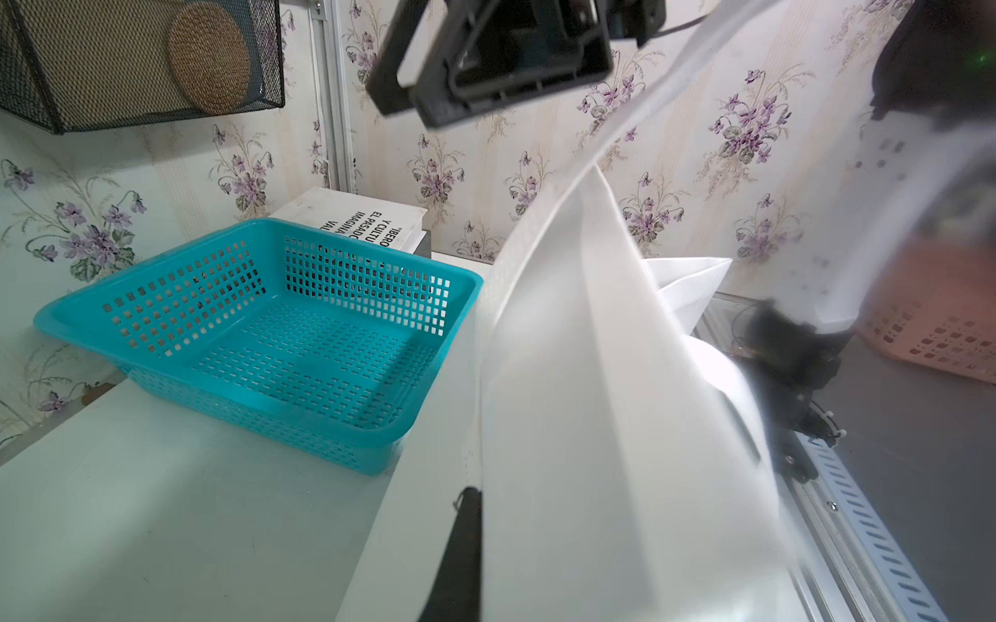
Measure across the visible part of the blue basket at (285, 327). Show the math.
Actual size ≈ 25.9 cm
Edges: (215, 416), (287, 223)
Apparent size = √((287 - 215)² + (416 - 223)²) = 206 px
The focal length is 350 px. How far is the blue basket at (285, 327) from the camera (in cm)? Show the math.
Distance = focal length × actual size / apparent size = 350 × 25.9 / 206 = 44.0 cm
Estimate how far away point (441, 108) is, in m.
0.122
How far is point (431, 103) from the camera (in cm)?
12.1
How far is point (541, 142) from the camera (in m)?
0.677
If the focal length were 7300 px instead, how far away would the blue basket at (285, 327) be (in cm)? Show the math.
Distance = focal length × actual size / apparent size = 7300 × 25.9 / 206 = 917.8 cm
